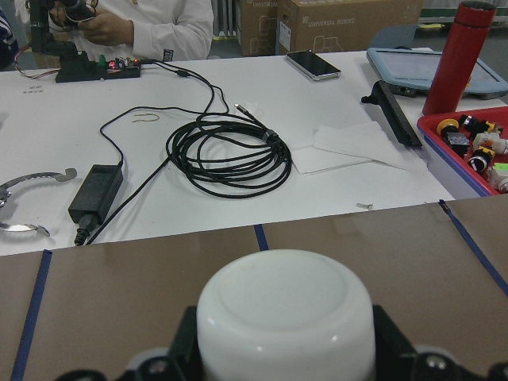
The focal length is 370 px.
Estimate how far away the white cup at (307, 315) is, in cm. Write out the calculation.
Actual span ≈ 5.6 cm
Edges: (197, 315), (371, 315)
Span in the image = 371 - 197 = 174 px
Distance from the camera = focal length × actual span / span in the image = 370 × 5.6 / 174 = 11.9 cm
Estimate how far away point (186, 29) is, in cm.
119.2
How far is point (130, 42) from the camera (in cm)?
113.5
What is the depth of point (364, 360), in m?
0.113
